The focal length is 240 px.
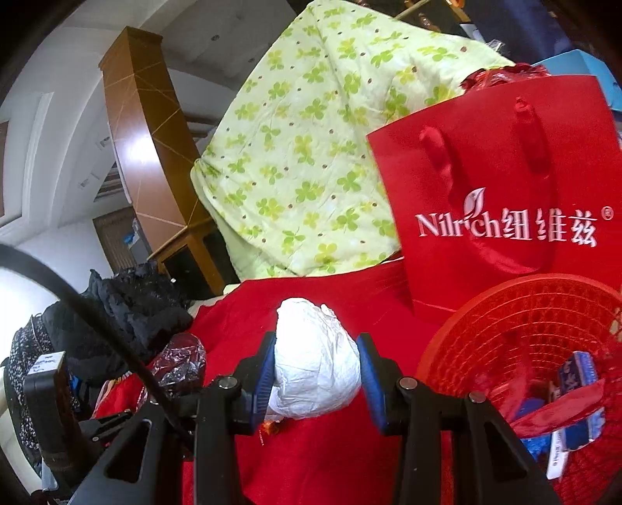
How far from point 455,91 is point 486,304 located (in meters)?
0.462

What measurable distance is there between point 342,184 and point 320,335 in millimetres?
961

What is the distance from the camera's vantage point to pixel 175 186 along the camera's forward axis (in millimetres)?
1037

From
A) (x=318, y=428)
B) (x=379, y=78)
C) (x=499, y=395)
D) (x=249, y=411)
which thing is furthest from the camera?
(x=379, y=78)

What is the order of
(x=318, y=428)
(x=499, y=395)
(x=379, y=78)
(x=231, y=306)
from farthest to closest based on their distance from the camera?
1. (x=231, y=306)
2. (x=379, y=78)
3. (x=318, y=428)
4. (x=499, y=395)

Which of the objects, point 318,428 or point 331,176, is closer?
point 318,428

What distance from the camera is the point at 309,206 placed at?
103.2 centimetres

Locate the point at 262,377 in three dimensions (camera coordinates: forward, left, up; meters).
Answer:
(0.086, 0.020, -0.040)

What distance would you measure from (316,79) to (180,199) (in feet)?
2.943

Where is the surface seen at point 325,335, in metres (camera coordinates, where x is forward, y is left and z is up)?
(0.114, -0.005, -0.030)

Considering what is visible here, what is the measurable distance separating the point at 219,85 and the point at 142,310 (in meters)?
3.153

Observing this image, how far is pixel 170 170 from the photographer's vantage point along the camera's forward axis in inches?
39.94

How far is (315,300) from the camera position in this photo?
708 mm

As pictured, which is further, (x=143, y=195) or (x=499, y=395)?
(x=143, y=195)

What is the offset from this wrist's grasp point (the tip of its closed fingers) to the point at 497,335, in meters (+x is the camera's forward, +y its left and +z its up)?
(0.062, -0.191, -0.028)

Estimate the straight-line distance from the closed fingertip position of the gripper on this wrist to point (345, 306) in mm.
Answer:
475

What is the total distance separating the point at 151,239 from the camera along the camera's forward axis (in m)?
1.159

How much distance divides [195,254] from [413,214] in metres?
1.096

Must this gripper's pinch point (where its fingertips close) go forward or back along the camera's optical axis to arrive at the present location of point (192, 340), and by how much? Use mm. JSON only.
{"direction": "forward", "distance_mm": 46}

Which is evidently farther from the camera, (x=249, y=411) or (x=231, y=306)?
(x=231, y=306)

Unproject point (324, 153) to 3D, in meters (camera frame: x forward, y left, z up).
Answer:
(0.954, -0.040, 0.529)

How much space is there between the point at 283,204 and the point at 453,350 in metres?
0.995

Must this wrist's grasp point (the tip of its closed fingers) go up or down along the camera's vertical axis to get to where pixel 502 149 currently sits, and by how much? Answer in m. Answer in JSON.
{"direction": "up", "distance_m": 0.165}

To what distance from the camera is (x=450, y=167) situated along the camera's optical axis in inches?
8.61

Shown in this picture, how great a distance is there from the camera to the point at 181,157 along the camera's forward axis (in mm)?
1105

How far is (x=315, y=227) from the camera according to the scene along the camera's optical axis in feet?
3.356

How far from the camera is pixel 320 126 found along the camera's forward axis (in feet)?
2.994
